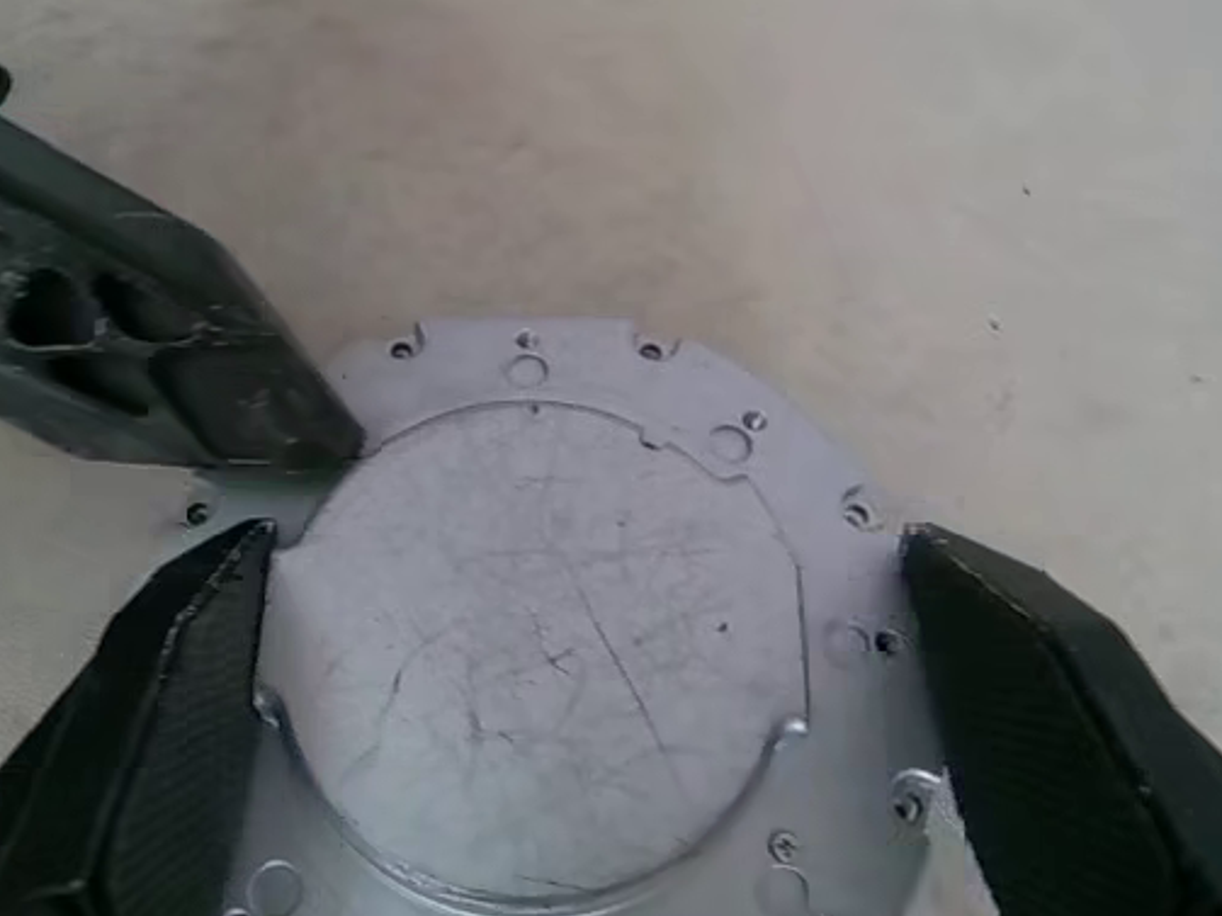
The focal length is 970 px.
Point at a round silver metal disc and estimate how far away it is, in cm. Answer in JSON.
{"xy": [591, 703], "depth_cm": 9.3}
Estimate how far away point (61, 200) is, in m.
0.090
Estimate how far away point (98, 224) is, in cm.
9.1
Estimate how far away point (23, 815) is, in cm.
6.4
